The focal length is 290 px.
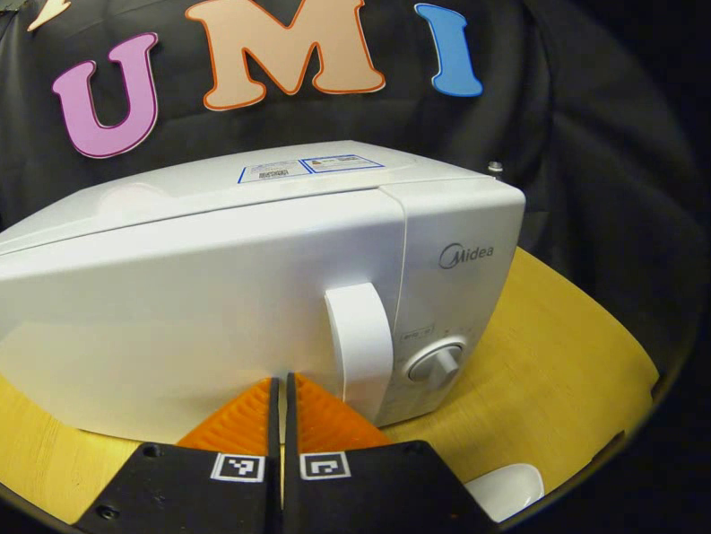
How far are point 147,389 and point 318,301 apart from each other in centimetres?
11.9

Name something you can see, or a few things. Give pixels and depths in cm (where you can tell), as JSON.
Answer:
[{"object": "white dish", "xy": [507, 490]}, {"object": "white vertical handle", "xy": [359, 351], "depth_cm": 10.4}, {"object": "round knob", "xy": [437, 364], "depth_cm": 16.0}, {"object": "white microwave oven", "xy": [208, 284], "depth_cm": 9.1}, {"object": "bottle cap", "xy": [494, 167], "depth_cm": 45.8}, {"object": "yellow wooden desk", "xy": [558, 347]}]

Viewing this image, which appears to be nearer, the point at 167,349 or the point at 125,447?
the point at 167,349

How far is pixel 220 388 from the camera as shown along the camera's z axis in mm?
128

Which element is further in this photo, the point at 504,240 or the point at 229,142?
the point at 229,142

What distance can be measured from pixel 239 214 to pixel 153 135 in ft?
1.72

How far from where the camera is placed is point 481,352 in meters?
0.33

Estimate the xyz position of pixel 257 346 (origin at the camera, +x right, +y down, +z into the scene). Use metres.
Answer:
(-0.041, 0.040, 0.116)

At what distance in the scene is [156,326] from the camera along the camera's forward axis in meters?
0.10

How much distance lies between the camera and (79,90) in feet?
0.88

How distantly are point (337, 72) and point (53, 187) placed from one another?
27.95 inches

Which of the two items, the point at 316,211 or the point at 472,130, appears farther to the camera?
the point at 472,130

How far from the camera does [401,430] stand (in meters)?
0.24

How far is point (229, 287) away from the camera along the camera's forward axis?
9.5 centimetres

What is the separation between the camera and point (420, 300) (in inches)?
5.12

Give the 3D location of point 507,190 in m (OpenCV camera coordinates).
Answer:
(0.075, -0.038, 0.120)

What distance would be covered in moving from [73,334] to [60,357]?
1.53 inches

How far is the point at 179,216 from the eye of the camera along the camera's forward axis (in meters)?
0.09
